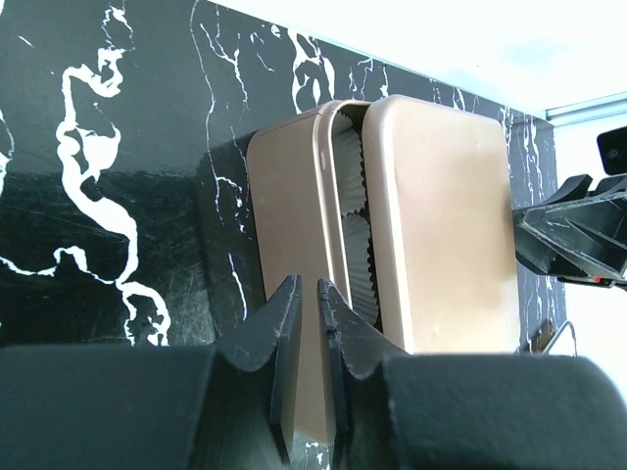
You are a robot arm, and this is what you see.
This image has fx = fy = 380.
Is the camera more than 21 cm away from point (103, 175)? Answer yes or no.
No
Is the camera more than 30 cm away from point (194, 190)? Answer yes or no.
No
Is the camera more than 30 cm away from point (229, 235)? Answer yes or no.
No
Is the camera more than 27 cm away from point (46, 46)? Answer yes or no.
No
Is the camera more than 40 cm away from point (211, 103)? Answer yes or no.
No
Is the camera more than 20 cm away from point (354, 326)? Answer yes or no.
No
